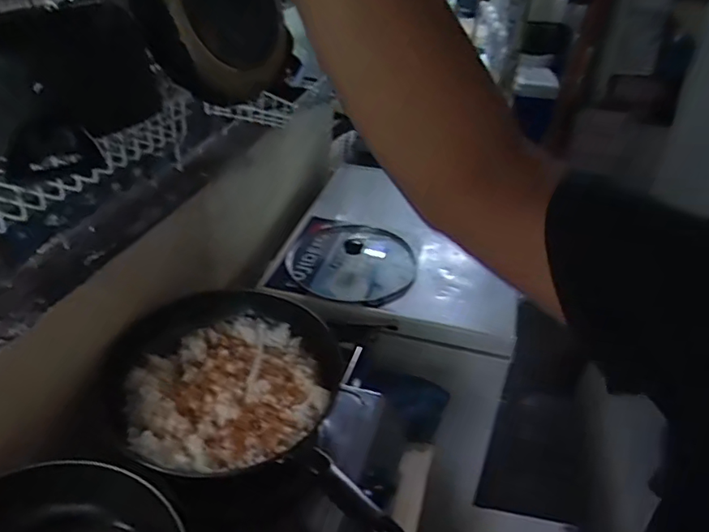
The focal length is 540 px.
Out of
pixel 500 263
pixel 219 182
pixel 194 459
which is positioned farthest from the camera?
pixel 219 182

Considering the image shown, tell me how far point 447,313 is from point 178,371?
54.1cm

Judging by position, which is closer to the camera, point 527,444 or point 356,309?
point 356,309

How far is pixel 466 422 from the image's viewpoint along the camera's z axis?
1.273m

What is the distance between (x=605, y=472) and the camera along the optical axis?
135.8 cm

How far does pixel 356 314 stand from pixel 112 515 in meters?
0.561

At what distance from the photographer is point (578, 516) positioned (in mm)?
1460

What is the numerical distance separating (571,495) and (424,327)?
0.765 m

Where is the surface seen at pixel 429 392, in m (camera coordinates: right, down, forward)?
(0.131, 0.222, 0.946)

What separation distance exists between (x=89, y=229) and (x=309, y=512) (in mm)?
516

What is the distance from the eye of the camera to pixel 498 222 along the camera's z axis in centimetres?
33.6

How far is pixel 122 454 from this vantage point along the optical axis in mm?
630

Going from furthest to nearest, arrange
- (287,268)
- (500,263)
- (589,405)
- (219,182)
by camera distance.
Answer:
(589,405) > (287,268) > (219,182) > (500,263)

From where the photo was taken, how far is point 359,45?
0.948 ft

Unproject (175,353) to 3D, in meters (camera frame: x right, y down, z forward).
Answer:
(-0.270, 0.132, 0.815)

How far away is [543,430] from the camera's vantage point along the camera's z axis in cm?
135.0

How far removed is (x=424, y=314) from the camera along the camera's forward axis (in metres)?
1.121

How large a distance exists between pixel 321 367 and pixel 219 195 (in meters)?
0.438

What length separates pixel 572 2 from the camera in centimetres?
195.5

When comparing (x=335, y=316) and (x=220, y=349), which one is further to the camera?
(x=335, y=316)

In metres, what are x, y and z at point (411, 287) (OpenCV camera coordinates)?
(0.119, 0.045, 1.124)

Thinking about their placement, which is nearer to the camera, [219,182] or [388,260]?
[219,182]

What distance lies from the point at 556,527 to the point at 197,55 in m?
1.506
